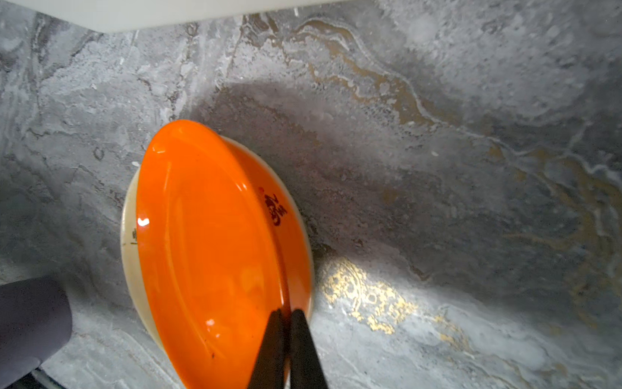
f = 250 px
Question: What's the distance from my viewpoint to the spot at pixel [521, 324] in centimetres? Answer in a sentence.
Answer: The spot at pixel [521, 324] sits about 12.2 cm away.

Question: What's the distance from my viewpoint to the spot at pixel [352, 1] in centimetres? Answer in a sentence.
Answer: The spot at pixel [352, 1] sits about 12.4 cm away.

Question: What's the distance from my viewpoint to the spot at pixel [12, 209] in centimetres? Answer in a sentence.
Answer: The spot at pixel [12, 209] sits about 26.4 cm away.

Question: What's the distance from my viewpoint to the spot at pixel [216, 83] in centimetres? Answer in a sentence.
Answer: The spot at pixel [216, 83] sits about 15.6 cm away.

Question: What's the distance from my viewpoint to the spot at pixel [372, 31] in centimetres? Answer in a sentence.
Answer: The spot at pixel [372, 31] sits about 12.5 cm away.

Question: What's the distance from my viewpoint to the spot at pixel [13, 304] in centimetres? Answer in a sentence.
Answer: The spot at pixel [13, 304] sits about 20.9 cm away.

